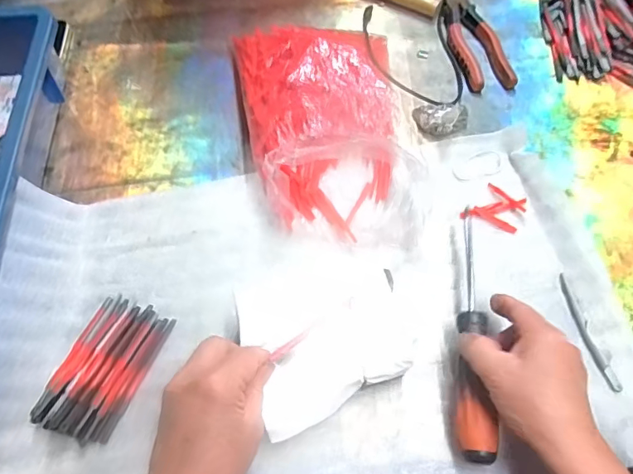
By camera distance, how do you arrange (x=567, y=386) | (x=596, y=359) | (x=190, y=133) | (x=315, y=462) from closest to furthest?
(x=567, y=386), (x=315, y=462), (x=596, y=359), (x=190, y=133)

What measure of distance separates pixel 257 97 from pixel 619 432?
1.399 ft

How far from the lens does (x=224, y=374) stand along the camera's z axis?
28.7 cm

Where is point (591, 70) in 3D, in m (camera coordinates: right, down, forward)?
(0.322, -0.195, 0.565)

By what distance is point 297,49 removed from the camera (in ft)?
1.612

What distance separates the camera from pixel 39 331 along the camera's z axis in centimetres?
38.9

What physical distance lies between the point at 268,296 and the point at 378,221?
125 millimetres

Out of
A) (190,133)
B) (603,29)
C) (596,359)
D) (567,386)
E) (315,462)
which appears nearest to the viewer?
(567,386)

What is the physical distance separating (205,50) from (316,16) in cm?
14.8

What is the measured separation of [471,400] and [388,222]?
0.178 meters

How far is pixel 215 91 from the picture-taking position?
540 mm

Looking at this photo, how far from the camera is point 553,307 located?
42.1 centimetres

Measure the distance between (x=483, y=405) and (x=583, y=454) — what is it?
0.070 m

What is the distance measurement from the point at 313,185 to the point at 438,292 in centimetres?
15.6

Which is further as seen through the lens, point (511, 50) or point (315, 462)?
point (511, 50)

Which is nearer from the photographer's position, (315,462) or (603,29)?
(315,462)

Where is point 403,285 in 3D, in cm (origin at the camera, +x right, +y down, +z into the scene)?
(7.7, 4.3, 43.2)

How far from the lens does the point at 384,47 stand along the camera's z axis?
1.822ft

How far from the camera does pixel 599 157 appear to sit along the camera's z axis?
19.84 inches

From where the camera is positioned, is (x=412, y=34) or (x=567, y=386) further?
(x=412, y=34)

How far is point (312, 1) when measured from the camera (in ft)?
2.045

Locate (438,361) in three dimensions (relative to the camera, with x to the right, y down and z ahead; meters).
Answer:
(0.100, 0.102, 0.396)

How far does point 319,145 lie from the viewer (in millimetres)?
418
